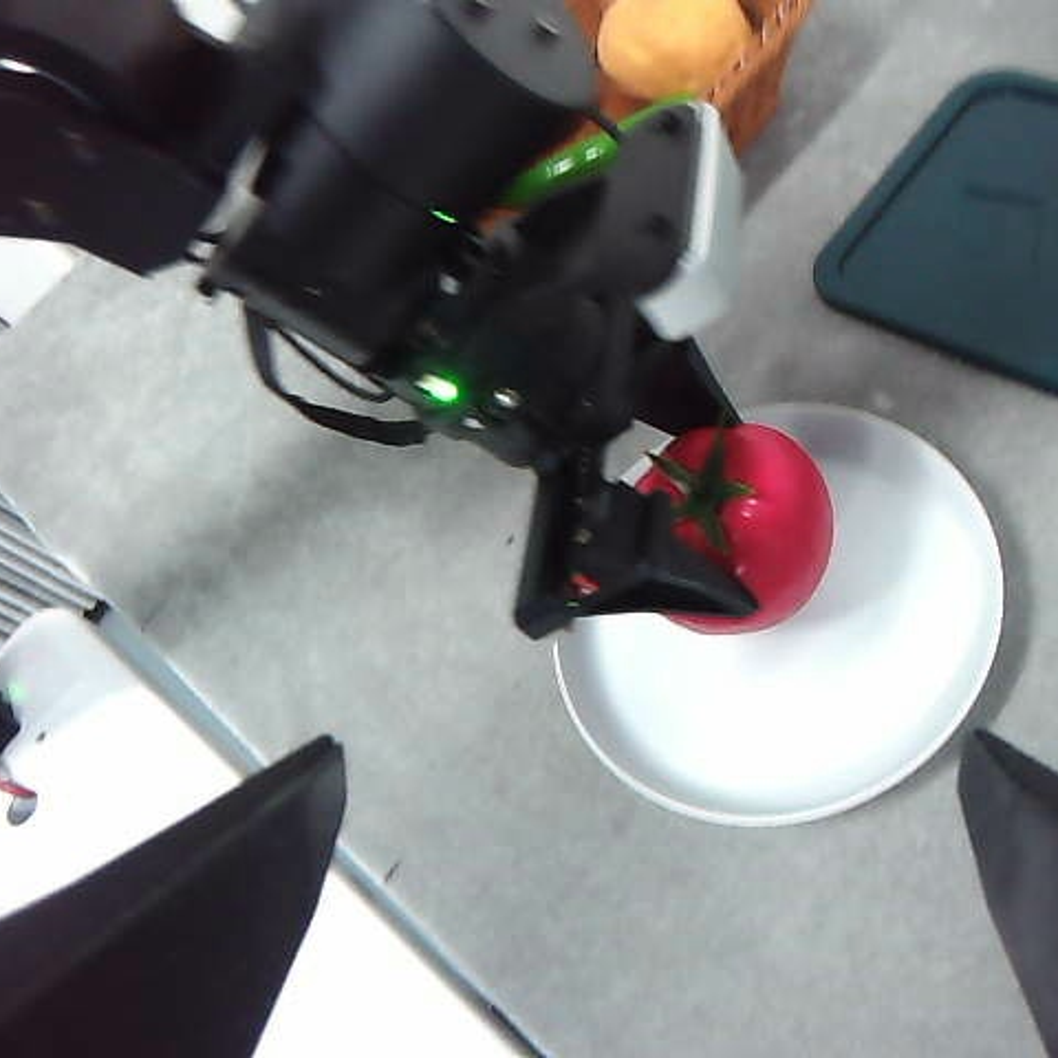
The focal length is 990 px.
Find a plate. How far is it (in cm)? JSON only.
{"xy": [779, 726], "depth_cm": 39.1}
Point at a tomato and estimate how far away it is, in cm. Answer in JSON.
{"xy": [750, 494], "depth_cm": 34.6}
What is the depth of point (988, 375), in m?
0.437
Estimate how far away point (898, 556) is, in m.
0.407
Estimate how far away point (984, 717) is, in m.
0.369
